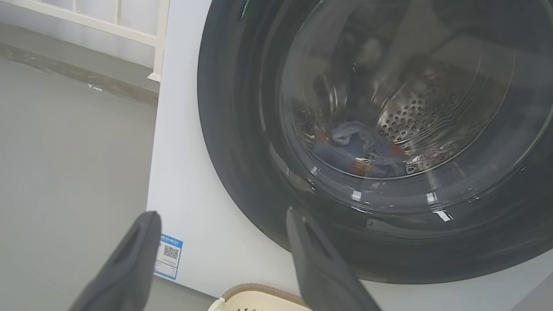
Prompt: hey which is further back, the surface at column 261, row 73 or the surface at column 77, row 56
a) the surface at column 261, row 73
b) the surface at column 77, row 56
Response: b

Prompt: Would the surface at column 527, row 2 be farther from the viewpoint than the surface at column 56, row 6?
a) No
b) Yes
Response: a

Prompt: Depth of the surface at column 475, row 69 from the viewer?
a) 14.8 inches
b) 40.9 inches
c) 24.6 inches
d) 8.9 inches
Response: a

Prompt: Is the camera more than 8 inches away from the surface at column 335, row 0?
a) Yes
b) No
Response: a

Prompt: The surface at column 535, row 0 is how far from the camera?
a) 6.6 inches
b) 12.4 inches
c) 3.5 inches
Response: b

